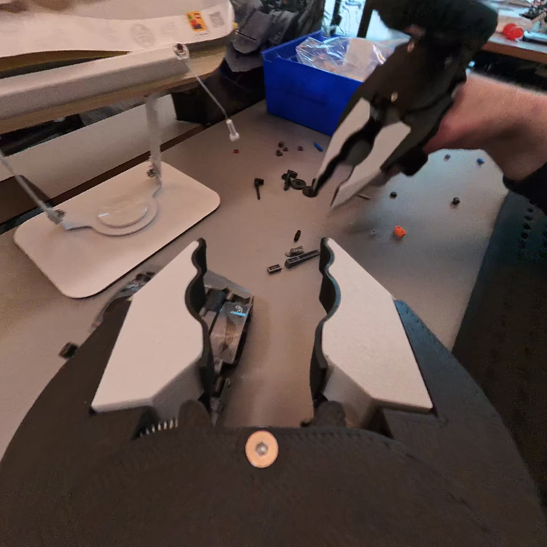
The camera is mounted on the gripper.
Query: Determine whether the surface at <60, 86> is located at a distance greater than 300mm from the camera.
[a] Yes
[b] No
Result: [b] No
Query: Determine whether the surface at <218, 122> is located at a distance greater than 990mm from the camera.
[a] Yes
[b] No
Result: [b] No
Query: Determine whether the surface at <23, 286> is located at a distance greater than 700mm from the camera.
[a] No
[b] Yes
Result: [a] No
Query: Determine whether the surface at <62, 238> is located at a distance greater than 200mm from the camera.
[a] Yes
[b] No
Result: [a] Yes
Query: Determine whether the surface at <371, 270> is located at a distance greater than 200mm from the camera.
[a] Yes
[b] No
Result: [a] Yes
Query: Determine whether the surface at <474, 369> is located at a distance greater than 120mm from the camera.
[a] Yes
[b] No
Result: [a] Yes
